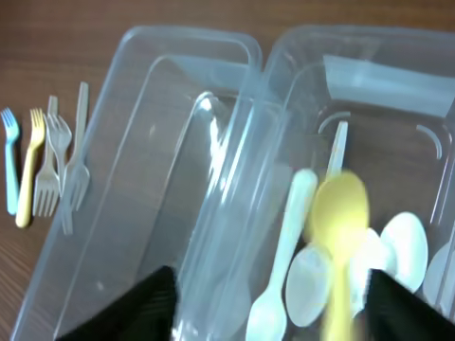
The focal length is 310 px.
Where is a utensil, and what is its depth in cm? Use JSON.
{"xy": [22, 219], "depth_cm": 39.2}
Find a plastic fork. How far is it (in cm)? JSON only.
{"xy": [11, 127], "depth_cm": 43.7}
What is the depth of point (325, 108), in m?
0.271
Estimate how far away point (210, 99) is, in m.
0.323
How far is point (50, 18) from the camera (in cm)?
45.7
